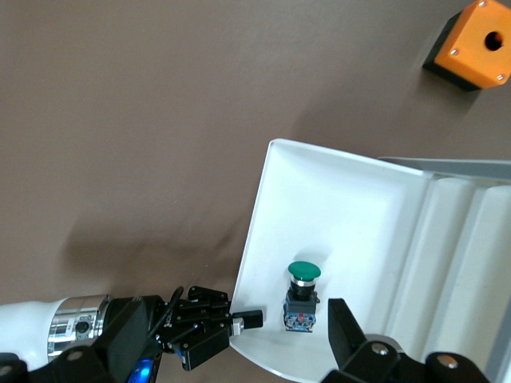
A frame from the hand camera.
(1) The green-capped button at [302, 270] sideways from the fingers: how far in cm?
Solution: right by 6.5 centimeters
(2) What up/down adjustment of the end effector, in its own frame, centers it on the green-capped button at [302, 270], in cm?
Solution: down by 5.5 centimeters
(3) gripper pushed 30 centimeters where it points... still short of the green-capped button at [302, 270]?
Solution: no
